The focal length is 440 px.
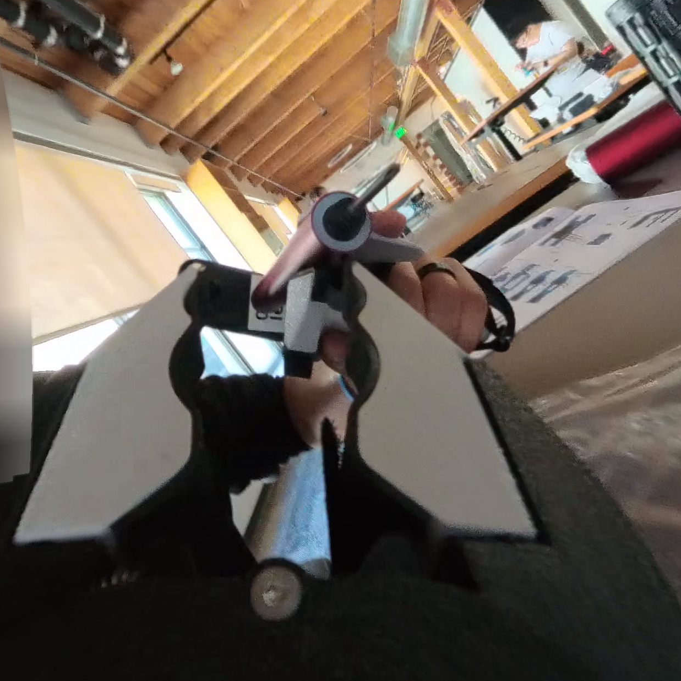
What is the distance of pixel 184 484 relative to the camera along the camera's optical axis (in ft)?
0.22

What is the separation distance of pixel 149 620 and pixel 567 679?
0.04 metres

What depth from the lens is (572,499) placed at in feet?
0.24

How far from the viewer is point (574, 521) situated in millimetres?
70

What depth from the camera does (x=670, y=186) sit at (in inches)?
19.25

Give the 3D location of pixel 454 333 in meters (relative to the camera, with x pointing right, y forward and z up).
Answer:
(0.059, 0.256, 0.005)

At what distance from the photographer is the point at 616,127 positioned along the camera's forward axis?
662 mm

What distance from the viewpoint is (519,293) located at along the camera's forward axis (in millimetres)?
493

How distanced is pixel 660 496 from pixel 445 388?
0.15 m

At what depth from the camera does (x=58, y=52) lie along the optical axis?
3028 mm

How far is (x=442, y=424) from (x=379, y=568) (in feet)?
0.10

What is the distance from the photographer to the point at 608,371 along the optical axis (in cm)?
28.7

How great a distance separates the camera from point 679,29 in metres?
0.42

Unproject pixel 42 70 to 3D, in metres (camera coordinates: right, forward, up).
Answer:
(-2.368, 3.054, 2.136)

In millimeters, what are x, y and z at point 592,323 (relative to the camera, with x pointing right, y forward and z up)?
(176, 348, 15)
